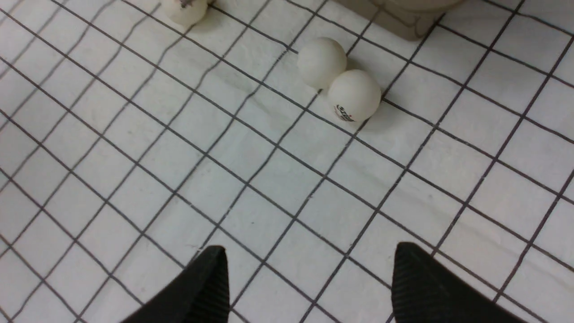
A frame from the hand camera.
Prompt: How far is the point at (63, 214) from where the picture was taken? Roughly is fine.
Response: Approximately 35 cm.

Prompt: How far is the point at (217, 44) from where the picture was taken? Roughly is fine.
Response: Approximately 37 cm.

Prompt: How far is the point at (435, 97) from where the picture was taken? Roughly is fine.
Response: Approximately 32 cm.

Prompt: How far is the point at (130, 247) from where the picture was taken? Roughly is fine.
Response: Approximately 33 cm.

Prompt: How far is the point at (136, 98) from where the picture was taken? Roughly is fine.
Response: Approximately 37 cm.

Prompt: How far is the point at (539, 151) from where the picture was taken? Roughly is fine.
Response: Approximately 30 cm.

